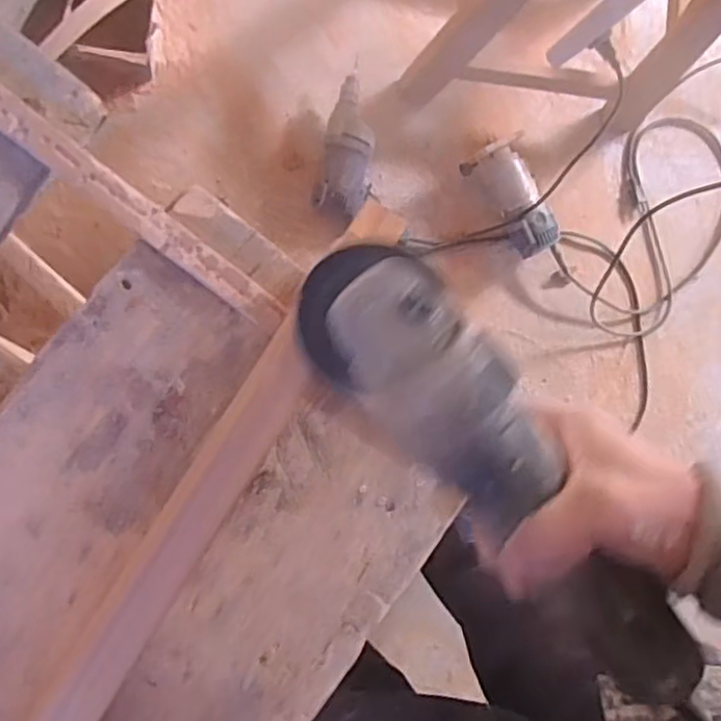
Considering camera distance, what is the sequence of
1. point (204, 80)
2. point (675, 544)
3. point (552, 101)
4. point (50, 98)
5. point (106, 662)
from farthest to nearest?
point (552, 101), point (204, 80), point (50, 98), point (106, 662), point (675, 544)

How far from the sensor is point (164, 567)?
39.7cm

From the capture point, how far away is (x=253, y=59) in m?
1.12

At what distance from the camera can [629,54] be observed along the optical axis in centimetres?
126.3

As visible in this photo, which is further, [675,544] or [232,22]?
[232,22]

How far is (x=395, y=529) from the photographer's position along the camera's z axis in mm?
490

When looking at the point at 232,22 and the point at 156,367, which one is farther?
the point at 232,22

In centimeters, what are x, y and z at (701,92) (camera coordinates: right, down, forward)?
(66.7, -52.6, 130.4)

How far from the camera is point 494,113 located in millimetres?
1214

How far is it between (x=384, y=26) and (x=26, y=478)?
1.05 metres

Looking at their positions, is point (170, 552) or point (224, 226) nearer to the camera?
point (170, 552)

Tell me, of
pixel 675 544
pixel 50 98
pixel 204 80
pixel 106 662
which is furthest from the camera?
pixel 204 80

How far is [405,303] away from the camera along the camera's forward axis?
335mm

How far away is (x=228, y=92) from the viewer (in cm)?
111.3

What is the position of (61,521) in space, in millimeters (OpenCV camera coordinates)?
(-200, 107, 449)

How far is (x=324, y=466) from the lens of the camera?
481 mm

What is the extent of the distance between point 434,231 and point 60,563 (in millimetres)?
902

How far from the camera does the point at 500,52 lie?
1.25m

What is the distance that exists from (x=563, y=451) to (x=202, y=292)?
10.00 inches

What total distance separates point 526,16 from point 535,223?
0.40 m

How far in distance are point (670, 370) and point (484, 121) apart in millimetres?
588

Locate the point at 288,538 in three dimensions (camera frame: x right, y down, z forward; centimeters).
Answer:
(-5.1, 12.4, 47.7)

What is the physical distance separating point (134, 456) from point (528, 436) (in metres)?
0.27
